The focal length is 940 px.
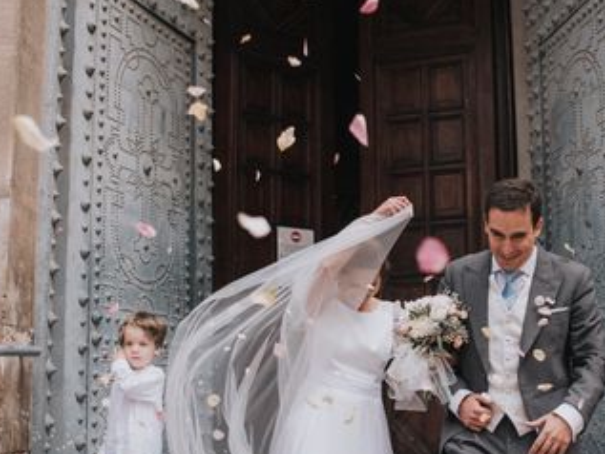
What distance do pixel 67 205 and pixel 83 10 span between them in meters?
1.18

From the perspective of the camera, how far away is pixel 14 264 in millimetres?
4911

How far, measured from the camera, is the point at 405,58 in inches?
324

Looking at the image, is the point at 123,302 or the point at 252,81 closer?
the point at 123,302

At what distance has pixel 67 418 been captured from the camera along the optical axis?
532cm

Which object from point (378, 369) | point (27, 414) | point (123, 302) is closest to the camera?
point (378, 369)

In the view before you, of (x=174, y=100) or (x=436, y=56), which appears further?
(x=436, y=56)

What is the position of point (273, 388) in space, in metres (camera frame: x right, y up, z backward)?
(-0.14, -0.81, -4.70)

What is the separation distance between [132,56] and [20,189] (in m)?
1.56

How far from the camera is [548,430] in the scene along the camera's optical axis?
138 inches

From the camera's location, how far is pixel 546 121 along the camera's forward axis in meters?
7.00

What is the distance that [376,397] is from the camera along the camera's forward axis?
13.5ft

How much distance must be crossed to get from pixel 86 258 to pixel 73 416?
0.92 meters

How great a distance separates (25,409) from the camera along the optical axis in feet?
16.4

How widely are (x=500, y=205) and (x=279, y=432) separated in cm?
144

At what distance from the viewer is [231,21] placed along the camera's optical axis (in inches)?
311

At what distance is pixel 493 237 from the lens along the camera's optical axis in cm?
386

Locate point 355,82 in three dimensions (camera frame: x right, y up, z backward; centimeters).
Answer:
(49, 130, -859)

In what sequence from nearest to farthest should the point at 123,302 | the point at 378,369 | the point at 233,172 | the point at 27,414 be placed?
1. the point at 378,369
2. the point at 27,414
3. the point at 123,302
4. the point at 233,172

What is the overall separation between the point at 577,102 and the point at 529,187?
9.14 feet

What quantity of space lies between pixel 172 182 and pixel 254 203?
1344mm

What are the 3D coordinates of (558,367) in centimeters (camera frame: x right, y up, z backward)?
(104, -57, -376)

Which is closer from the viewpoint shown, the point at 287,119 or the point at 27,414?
the point at 27,414
